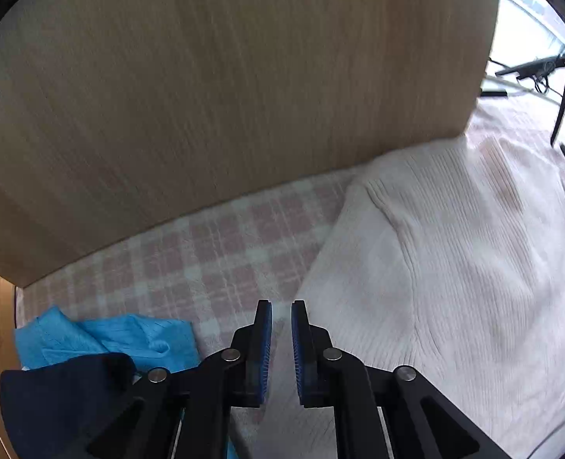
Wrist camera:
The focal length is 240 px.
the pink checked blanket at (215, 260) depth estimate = 14.8 cm
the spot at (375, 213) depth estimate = 15.0 cm
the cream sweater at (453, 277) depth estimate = 13.4 cm
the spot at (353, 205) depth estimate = 15.2 cm
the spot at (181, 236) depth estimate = 15.6 cm
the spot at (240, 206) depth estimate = 16.1 cm
